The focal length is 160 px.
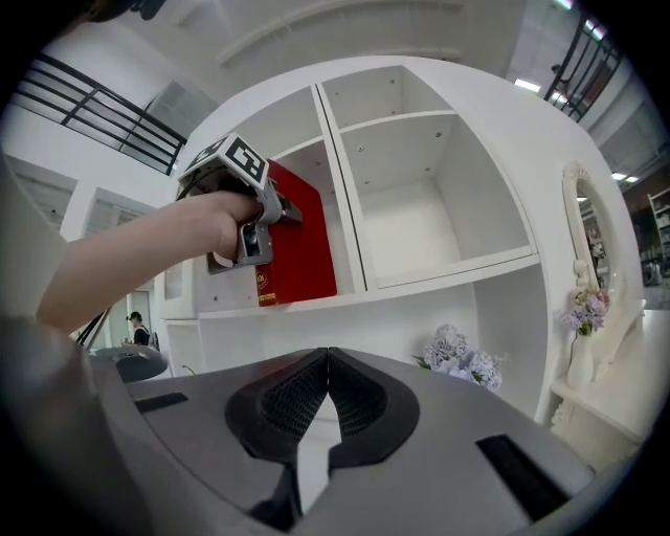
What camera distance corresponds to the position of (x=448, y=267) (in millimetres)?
185

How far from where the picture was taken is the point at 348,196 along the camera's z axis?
0.237 m

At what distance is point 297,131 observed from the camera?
48.1cm

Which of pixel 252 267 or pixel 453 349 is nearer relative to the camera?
pixel 453 349

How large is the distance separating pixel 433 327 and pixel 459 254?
0.215 meters

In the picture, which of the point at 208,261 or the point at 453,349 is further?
the point at 453,349

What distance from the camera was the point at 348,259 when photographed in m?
0.465

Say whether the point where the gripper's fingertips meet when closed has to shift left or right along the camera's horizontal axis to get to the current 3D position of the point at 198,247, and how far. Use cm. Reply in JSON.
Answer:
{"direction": "left", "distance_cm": 13.3}

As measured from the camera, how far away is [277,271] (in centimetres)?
22.7

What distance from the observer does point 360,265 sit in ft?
0.714

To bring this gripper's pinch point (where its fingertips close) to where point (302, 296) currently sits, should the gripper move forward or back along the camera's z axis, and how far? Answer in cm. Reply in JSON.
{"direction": "forward", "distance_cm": 15.6}

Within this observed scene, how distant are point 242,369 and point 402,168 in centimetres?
49.9

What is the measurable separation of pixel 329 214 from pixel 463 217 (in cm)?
38.8

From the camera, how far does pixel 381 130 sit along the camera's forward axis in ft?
0.835

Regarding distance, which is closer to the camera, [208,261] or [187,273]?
[208,261]

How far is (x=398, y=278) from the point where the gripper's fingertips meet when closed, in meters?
0.139

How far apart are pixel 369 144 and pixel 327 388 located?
0.413 metres

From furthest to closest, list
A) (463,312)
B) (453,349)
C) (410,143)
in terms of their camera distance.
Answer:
(463,312) > (410,143) > (453,349)

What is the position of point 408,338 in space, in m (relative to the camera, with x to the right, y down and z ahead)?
(0.205, 0.196, 0.390)

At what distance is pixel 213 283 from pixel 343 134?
0.482 m

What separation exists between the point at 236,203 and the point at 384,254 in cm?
38.8

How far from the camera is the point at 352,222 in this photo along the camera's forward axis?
0.230 metres

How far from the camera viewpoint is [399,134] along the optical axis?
0.264m

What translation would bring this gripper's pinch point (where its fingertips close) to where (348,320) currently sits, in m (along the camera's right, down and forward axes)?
(0.047, 0.102, 0.336)

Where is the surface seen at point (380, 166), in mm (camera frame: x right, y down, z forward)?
(120, -261, 361)

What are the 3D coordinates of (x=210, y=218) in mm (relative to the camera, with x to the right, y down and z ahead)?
(-127, -51, 135)

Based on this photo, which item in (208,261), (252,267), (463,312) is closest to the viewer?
(208,261)
